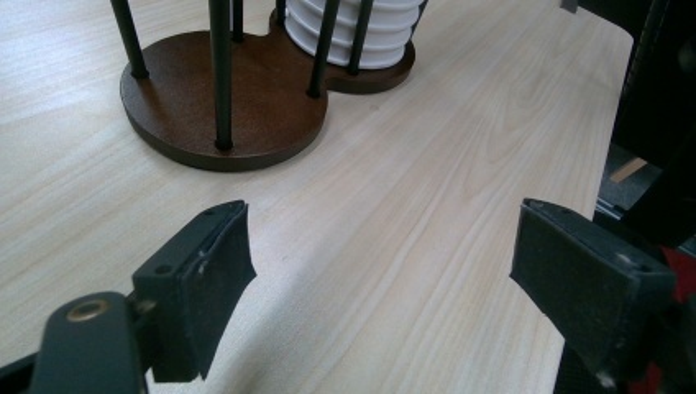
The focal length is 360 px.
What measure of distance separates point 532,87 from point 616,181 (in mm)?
1477

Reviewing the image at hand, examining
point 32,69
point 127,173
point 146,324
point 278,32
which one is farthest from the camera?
point 278,32

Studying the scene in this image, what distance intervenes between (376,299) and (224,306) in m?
0.087

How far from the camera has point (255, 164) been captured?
0.580ft

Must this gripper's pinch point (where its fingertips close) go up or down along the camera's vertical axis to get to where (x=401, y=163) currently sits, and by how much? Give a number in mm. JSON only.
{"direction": "up", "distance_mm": 27}

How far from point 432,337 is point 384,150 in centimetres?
10.7

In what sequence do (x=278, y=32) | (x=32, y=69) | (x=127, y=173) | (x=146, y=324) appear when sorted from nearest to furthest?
(x=146, y=324) → (x=127, y=173) → (x=32, y=69) → (x=278, y=32)

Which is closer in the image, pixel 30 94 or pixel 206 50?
pixel 30 94

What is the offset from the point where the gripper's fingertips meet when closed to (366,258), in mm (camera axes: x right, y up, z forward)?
(-1, -21, 54)

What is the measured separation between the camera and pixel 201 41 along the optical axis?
213 mm

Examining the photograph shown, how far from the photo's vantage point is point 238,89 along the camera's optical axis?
7.70 inches

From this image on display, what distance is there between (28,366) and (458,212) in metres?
0.181

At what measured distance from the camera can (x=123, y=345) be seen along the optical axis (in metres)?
0.052

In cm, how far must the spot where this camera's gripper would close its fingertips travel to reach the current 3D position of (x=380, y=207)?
7.3

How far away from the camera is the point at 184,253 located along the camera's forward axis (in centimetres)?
7.0

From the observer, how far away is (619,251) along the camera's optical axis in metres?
0.069

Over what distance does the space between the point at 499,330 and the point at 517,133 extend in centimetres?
15.2

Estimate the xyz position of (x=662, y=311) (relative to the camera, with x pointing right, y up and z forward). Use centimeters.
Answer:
(5.6, -2.0, 6.3)

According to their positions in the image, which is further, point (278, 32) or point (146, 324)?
point (278, 32)

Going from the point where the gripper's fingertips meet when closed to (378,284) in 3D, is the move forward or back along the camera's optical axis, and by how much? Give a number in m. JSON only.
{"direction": "forward", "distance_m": 0.047}

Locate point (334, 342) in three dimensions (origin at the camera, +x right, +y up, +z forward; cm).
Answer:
(-0.6, -5.8, 14.2)

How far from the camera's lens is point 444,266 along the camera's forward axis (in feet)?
0.574

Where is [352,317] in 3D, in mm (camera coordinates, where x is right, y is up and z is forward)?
(2, -51, 150)

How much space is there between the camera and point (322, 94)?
0.211 meters

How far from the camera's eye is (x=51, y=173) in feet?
0.505

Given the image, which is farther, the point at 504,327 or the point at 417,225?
the point at 417,225

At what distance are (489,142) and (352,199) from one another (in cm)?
11.7
